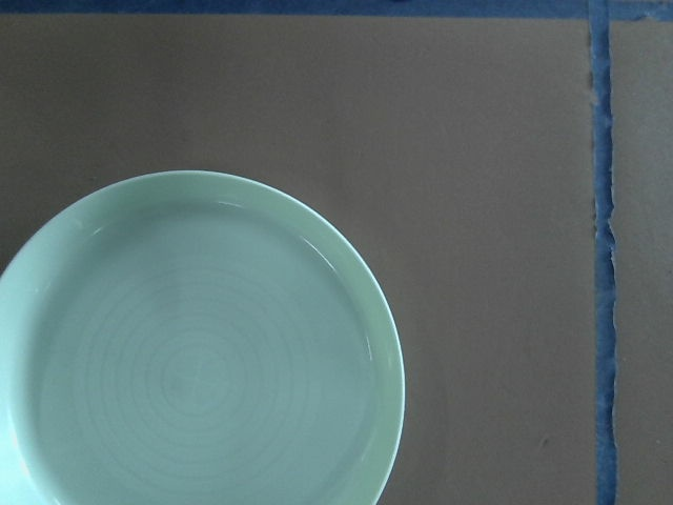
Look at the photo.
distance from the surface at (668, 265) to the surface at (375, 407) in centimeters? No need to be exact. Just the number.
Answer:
15
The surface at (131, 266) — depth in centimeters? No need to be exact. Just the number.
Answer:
23
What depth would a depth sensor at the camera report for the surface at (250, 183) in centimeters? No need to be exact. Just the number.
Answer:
22
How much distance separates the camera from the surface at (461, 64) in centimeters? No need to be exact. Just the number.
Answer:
24
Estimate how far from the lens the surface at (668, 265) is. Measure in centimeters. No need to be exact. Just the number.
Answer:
23
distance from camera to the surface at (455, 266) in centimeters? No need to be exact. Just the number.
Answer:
23
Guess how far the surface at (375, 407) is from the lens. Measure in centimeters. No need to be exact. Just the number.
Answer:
23
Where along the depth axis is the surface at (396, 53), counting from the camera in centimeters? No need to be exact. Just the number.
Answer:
24
